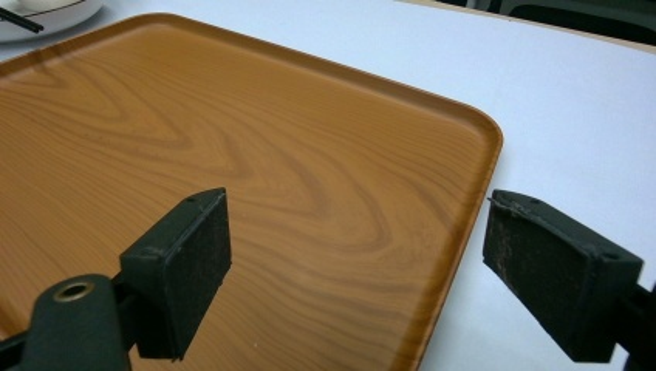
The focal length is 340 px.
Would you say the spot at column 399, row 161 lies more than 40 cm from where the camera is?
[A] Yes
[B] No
B
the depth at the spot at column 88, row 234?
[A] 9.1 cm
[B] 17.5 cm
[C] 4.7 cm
B
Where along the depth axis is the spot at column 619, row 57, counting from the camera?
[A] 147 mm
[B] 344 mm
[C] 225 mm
B
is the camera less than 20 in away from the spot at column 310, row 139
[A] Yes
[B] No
A
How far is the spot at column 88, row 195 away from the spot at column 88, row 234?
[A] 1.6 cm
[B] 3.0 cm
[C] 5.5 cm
B
